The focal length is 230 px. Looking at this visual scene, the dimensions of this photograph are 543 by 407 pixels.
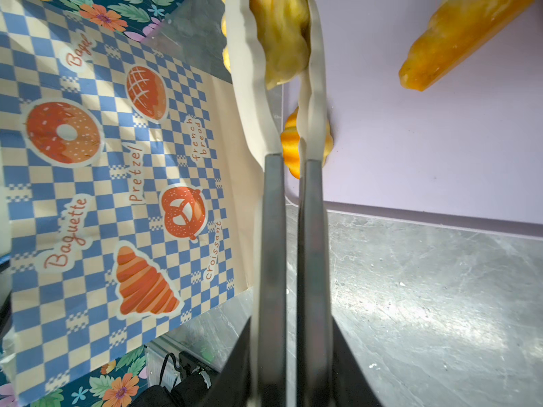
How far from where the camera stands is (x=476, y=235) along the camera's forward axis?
0.209 m

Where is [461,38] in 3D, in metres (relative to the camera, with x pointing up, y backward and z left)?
(0.114, -0.153, -0.139)

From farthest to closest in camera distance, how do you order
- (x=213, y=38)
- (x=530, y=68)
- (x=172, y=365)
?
(x=172, y=365)
(x=213, y=38)
(x=530, y=68)

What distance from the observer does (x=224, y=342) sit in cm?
48.7

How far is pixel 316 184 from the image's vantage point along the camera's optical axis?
7.6cm

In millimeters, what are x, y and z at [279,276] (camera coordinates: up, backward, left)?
(-19, -65, -3)

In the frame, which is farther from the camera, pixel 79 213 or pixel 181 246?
pixel 181 246

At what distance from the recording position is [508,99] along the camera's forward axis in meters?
0.183

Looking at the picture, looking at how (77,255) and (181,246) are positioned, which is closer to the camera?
(77,255)

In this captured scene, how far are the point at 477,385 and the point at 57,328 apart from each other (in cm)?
37.0

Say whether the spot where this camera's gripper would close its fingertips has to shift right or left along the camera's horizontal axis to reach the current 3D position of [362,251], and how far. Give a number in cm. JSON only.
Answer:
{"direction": "right", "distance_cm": 11.0}

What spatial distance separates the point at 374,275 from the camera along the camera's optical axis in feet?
0.909

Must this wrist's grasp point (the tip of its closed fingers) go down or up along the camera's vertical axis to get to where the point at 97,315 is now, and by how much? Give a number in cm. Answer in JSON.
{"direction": "down", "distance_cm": 3.0}

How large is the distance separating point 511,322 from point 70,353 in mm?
364

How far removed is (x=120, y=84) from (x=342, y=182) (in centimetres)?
25.0

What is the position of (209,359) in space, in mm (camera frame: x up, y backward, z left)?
(-325, -531, 134)

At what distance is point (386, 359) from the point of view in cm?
27.8

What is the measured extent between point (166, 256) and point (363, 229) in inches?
8.73

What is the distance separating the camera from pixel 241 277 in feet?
0.974

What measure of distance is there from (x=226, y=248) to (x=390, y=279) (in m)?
0.198

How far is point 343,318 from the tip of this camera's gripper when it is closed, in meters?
0.253

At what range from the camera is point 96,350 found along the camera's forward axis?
18.3 cm

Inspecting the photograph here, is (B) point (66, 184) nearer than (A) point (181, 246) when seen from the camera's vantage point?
Yes

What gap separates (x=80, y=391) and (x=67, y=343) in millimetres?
677

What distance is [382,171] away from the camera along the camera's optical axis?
256 millimetres

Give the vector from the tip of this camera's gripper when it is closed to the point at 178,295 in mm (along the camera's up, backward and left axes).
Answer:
(-35, -135, 95)

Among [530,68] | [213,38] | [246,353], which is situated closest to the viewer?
[246,353]
